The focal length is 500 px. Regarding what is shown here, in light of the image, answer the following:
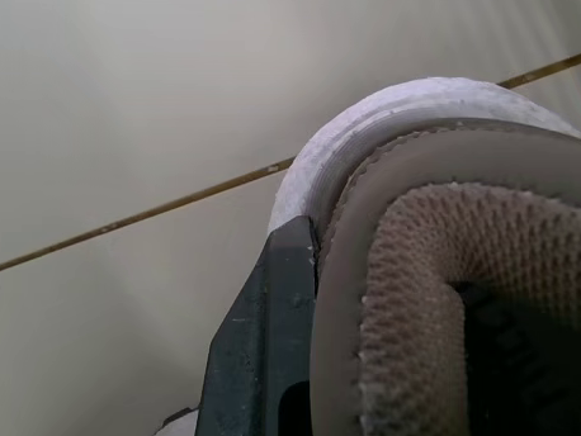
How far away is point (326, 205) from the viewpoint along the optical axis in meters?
0.087

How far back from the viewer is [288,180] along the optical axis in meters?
0.107

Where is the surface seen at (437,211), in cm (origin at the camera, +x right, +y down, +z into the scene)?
(1.7, -0.1, 5.7)

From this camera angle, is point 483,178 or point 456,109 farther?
point 456,109

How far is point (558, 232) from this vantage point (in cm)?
5.4

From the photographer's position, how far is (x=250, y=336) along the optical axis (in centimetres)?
6.6

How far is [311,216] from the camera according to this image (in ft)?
0.290

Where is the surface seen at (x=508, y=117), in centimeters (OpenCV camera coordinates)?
(3.5, -1.6, 8.1)

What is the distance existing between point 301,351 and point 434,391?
0.051ft

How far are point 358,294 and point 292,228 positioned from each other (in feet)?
0.088

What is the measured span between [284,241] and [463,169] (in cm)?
3.1

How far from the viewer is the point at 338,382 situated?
0.055m

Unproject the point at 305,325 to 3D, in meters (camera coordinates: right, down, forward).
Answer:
(0.002, 0.013, 0.063)

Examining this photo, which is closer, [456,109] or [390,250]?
[390,250]

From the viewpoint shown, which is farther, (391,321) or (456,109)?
(456,109)

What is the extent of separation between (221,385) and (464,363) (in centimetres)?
2.9

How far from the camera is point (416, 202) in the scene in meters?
0.057

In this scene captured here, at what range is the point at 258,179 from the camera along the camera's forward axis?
13.3cm

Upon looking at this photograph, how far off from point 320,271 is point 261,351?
0.041ft

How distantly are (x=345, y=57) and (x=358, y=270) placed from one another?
83mm

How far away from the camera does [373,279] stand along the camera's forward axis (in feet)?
0.184
